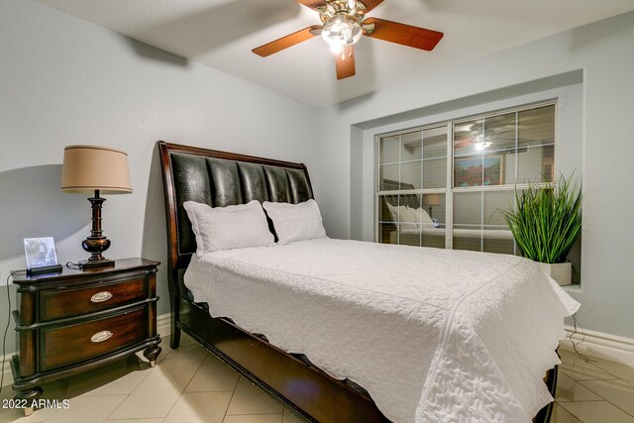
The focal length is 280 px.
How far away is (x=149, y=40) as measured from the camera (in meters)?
2.32

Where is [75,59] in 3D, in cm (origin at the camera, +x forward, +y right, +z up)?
(203, -173, 109)

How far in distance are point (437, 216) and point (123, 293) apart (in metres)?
3.10

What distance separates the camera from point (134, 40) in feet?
7.59

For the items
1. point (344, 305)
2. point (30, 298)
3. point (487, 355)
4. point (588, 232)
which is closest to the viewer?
point (487, 355)

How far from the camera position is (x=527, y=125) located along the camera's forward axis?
8.96 feet

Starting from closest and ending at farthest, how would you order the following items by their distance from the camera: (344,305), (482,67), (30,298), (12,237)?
(344,305), (30,298), (12,237), (482,67)

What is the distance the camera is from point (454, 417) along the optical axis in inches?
30.7

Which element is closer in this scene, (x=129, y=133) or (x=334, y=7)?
(x=334, y=7)

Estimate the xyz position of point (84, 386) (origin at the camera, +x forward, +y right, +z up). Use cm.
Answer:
(175, -144, -109)

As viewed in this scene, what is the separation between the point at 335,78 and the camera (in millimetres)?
3016

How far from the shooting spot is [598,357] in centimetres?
212

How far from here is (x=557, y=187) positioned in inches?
98.5

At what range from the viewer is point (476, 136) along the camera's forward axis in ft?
9.93

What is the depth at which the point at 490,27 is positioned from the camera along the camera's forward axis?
2.16m

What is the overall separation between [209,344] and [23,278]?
1.08 meters

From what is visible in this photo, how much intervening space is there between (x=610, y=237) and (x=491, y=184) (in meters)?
1.02

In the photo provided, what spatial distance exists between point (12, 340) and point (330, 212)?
9.98ft

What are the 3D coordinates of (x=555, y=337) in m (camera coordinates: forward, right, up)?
(1.41, 1.19, -0.63)

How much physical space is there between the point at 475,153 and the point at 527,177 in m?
0.55

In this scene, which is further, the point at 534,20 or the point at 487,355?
the point at 534,20

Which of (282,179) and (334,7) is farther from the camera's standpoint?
(282,179)

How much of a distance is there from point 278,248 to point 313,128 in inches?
85.7
